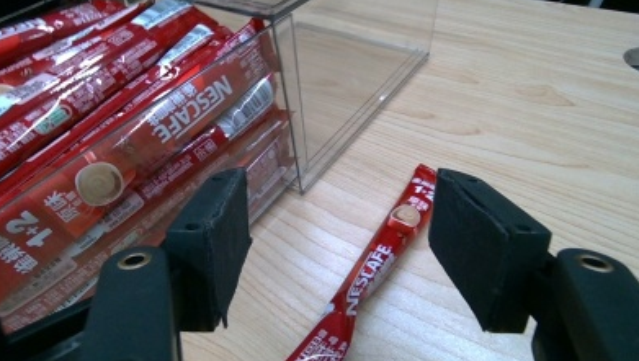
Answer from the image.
<question>Give me the depth of the box wall at (350, 77). Answer in mm. No need to be exact.</question>
<answer>209</answer>
<question>Measure how far the box wall at (350, 77) and pixel (139, 211) are from each other. Answer in mm. No need to be exact.</question>
<answer>136</answer>
<question>Please compute the straight-line distance between pixel (43, 214) and pixel (396, 283). Answer in mm. No need to be exact.</question>
<answer>147</answer>
<question>depth check: pixel (361, 319) vs pixel (95, 116), which is farther</question>
<answer>pixel (361, 319)</answer>
<question>Quick one: depth of pixel (396, 283) (mm)? No need to be exact.</question>
<answer>176</answer>
<question>Find the distance between pixel (587, 227) and the camera. Answer in mm. No need to be exact.</question>
<answer>191</answer>
<question>Not the pixel distance, the real one: how far is pixel (182, 187) from pixel (361, 319) (mm)? No need to be exact.</question>
<answer>101</answer>
<question>How far does the camera sit from pixel (139, 211) (mm)? No need to be exact.</question>
<answer>132</answer>
